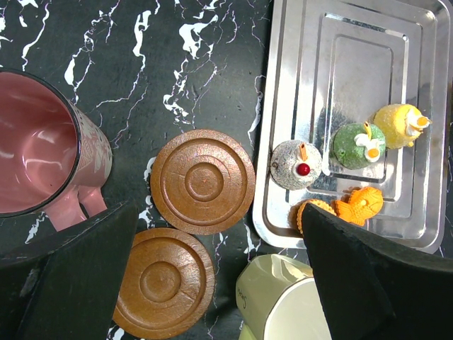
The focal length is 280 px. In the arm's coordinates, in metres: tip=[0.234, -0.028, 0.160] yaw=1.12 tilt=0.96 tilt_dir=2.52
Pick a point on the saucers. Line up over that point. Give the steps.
Saucers: pixel (202, 181)
Going straight down, the gripper lands at: (188, 199)
Gap right in the picture ≈ 0.015 m
Gap up in the picture ≈ 0.018 m
Picture right, in the arm's axes = (cos(yaw), sin(yaw)) = (cos(1.12), sin(1.12)) = (0.436, 0.900)
Picture up, in the arm's axes = (-sin(yaw), cos(yaw)) = (-0.900, 0.436)
Move = gap right × picture right + gap up × picture up = 0.015 × (0.436, 0.900) + 0.018 × (-0.900, 0.436) = (-0.010, 0.021) m
New position = tip + move = (0.234, -0.028) + (-0.010, 0.021) = (0.224, -0.007) m
Distance to move = √((-0.010)² + 0.021²) = 0.023 m
Lined up before moving (within 0.02 m)? 0.023 ≥ 0.02, so no
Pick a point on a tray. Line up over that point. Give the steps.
Tray: pixel (354, 43)
Going straight down, the gripper lands at: (188, 199)
Gap right in the picture ≈ 0.206 m
Gap up in the picture ≈ 0.193 m
Picture right, in the arm's axes = (cos(yaw), sin(yaw)) = (cos(1.12), sin(1.12)) = (0.436, 0.900)
Picture up, in the arm's axes = (-sin(yaw), cos(yaw)) = (-0.900, 0.436)
Move = gap right × picture right + gap up × picture up = 0.206 × (0.436, 0.900) + 0.193 × (-0.900, 0.436) = (-0.084, 0.270) m
New position = tip + move = (0.234, -0.028) + (-0.084, 0.270) = (0.150, 0.242) m
Distance to move = √((-0.084)² + 0.270²) = 0.283 m
Lined up before moving (within 0.02 m)? 0.283 ≥ 0.02, so no
